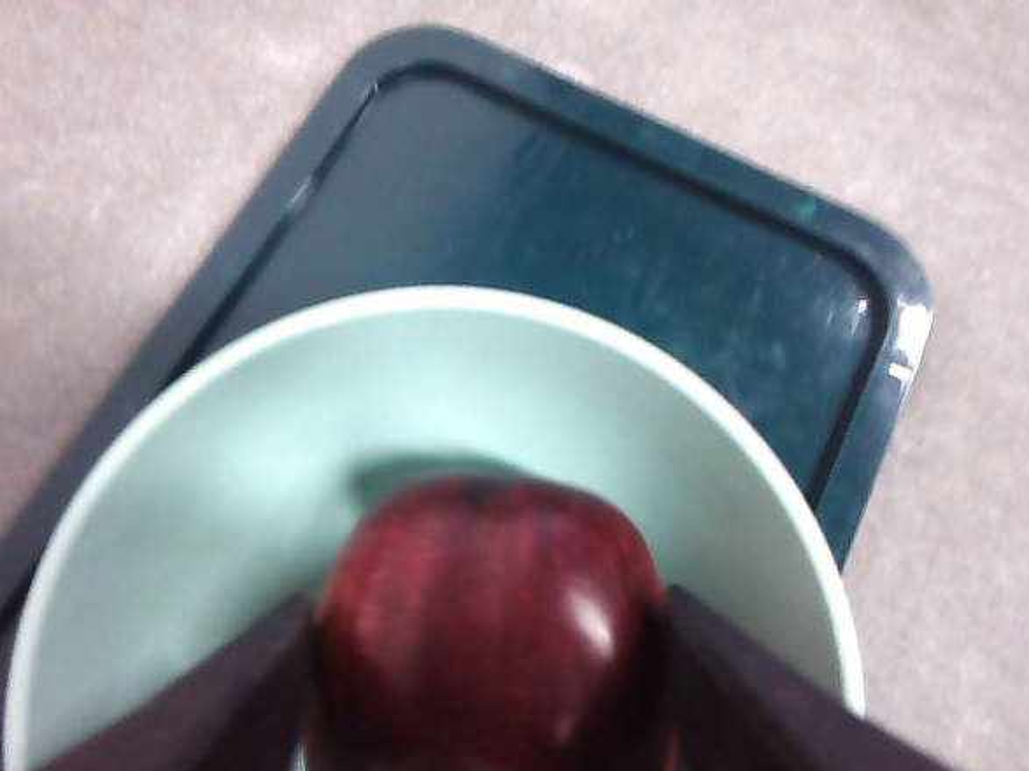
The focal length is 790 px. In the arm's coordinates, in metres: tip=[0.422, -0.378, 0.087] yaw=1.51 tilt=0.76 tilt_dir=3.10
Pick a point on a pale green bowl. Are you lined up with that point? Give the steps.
Pale green bowl: at (221, 507)
Where the gripper would land, going straight down: (496, 612)
Gap right in the picture ≈ -0.053 m
Gap up in the picture ≈ 0.024 m
Picture right, in the arm's axes = (cos(yaw), sin(yaw)) = (cos(1.51), sin(1.51)) = (0.061, 0.998)
Picture up, in the arm's axes = (-sin(yaw), cos(yaw)) = (-0.998, 0.061)
Move = gap right × picture right + gap up × picture up = -0.053 × (0.061, 0.998) + 0.024 × (-0.998, 0.061) = (-0.027, -0.051) m
Goal = tip + move = (0.422, -0.378) + (-0.027, -0.051) = (0.395, -0.429) m
Length of the move = √((-0.027)² + (-0.051)²) = 0.058 m
Lined up (within 0.02 m)? 0.058 ≥ 0.02, so no
